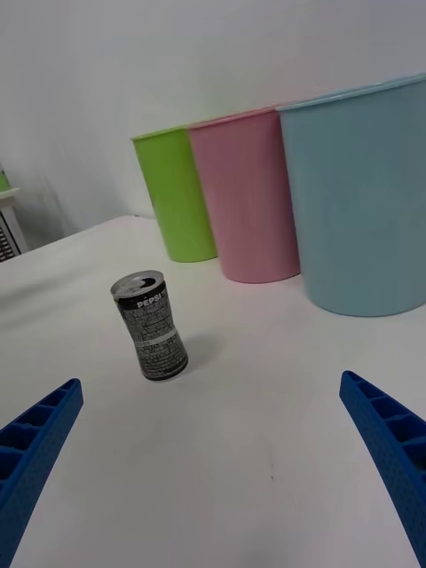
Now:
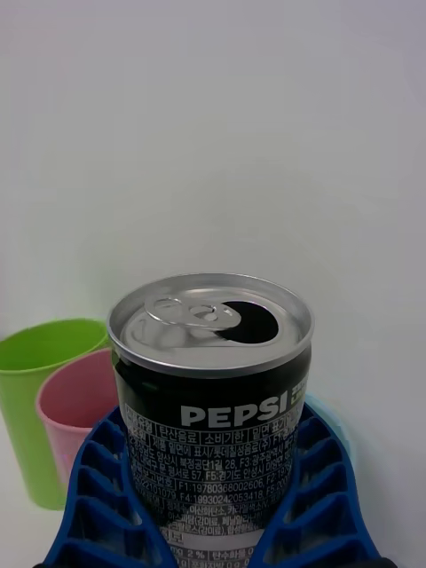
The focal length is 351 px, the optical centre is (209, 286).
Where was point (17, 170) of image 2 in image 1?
out of view
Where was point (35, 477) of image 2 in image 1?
[173, 240]
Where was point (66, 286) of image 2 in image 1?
[173, 105]
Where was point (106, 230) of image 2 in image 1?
[210, 19]
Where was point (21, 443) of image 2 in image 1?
[161, 209]
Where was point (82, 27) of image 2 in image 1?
out of view
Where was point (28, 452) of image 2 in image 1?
[167, 216]
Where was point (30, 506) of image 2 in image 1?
[170, 266]
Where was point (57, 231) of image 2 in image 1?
[163, 48]
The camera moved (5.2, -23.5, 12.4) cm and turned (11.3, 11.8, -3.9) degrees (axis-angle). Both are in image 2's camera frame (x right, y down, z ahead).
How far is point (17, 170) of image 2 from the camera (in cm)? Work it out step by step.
In image 1: out of view, so can't triangulate
Depth: about 59.8 cm
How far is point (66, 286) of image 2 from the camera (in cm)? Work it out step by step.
In image 1: (173, 105)
Lens distortion: small
With the camera's turn undone = (173, 105) rotated by (-11.3, -11.8, 3.9) degrees = (113, 176)
Parallax in y = 176 - 286 = -110 px
Pixels from centre = 176 - 286 = -110 px
Depth = (focal length * move down - pixels from centre * move ahead) / parallax = (351 * (-23.5) - (-110) * 12.4) / (-110) = (-8248.5 - (-1364)) / (-110) = -6884.5 / (-110) = 62.6 cm
